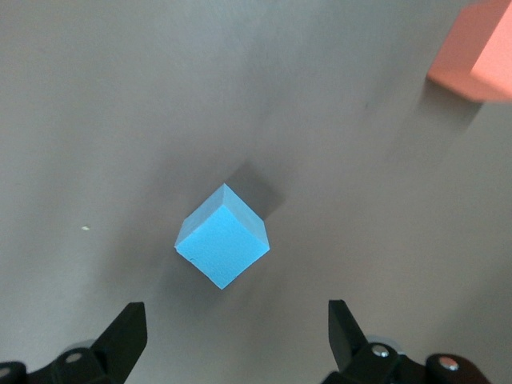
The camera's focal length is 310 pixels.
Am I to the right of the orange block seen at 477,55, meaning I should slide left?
No.
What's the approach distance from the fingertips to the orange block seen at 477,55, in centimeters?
~9.1 cm.
